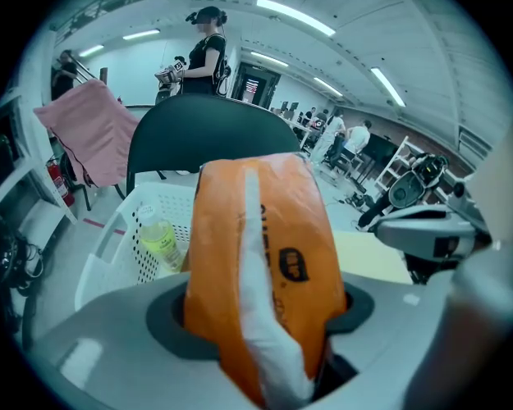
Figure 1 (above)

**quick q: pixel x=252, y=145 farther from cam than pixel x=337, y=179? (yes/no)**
No

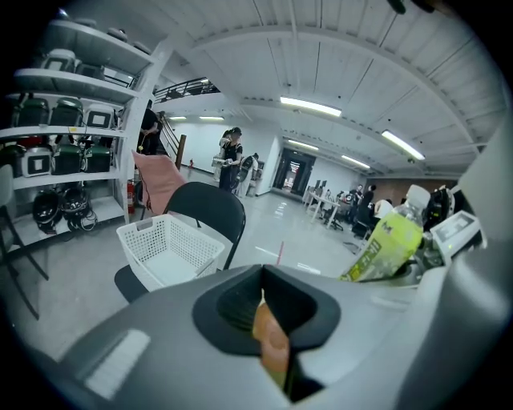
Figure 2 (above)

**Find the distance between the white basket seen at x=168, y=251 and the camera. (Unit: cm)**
51.1 cm

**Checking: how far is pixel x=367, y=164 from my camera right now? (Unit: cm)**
370.4 cm

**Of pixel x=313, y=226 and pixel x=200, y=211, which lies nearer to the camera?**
Pixel x=200, y=211

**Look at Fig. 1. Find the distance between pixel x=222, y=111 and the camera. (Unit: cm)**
23.2 cm

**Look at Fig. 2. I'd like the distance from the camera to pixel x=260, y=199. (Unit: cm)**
419.1 cm

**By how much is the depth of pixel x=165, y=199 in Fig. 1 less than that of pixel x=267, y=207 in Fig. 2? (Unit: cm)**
317.6 cm

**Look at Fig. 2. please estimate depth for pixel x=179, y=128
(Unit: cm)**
455.8 cm

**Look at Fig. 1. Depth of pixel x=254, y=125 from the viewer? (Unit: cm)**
25.7 cm

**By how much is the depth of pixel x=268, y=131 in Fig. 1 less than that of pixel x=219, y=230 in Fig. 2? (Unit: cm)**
23.7 cm

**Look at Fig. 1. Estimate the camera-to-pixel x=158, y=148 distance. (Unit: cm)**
22.1 cm

